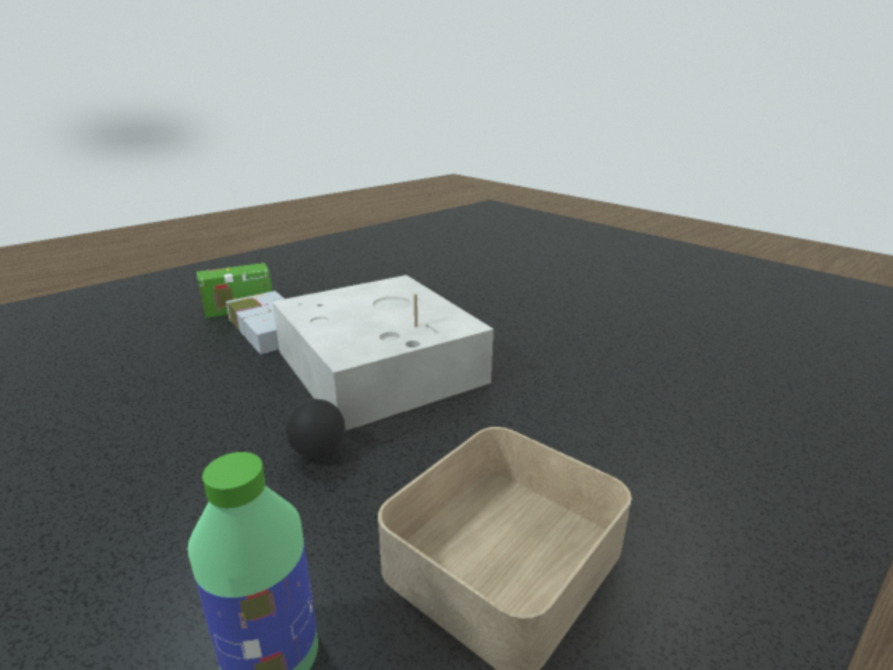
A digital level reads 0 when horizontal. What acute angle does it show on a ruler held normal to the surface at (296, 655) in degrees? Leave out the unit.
0
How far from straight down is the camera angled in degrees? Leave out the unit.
64
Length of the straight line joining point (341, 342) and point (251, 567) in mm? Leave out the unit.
333
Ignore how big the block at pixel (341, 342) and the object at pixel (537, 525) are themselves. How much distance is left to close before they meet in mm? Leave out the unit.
134
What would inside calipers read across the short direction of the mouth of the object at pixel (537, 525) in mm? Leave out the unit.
135
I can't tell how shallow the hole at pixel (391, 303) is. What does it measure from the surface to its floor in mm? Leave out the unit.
4
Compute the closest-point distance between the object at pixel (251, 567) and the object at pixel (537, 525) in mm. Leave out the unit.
58
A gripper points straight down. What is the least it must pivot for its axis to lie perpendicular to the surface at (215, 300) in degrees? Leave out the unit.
90
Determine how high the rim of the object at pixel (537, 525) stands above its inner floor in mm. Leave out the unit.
52
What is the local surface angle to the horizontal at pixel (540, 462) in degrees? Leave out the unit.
90
